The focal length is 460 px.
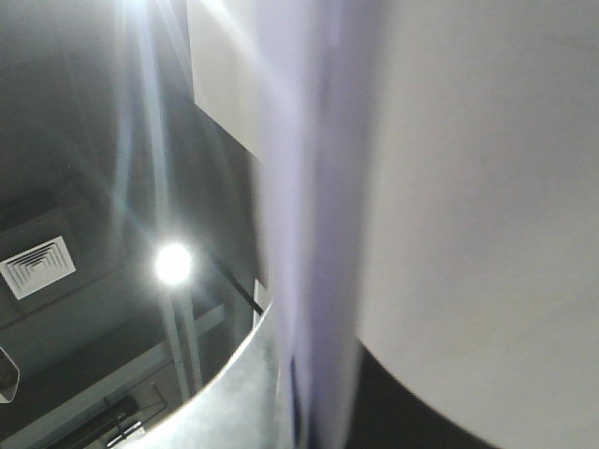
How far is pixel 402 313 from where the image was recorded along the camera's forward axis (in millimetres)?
587

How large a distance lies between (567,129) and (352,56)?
0.153 m

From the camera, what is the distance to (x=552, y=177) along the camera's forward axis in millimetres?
338

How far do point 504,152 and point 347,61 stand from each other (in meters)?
0.154

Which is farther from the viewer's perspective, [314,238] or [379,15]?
[379,15]

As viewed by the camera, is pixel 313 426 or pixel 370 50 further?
pixel 370 50

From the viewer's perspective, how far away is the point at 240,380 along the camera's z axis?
0.250 ft

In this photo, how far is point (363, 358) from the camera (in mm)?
88

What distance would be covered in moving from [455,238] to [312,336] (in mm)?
411

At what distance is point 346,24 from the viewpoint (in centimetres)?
33.9

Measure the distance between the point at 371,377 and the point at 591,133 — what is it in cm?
29.5

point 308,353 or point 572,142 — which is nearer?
point 308,353

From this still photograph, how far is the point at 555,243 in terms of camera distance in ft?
1.189

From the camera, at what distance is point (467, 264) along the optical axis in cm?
46.9

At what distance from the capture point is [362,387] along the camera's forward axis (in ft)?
0.252

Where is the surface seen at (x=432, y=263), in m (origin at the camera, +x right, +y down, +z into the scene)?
(0.148, 0.060, 0.513)

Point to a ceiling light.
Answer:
(173, 264)

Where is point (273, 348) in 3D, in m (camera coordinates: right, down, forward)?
(-0.005, 0.027, 0.088)
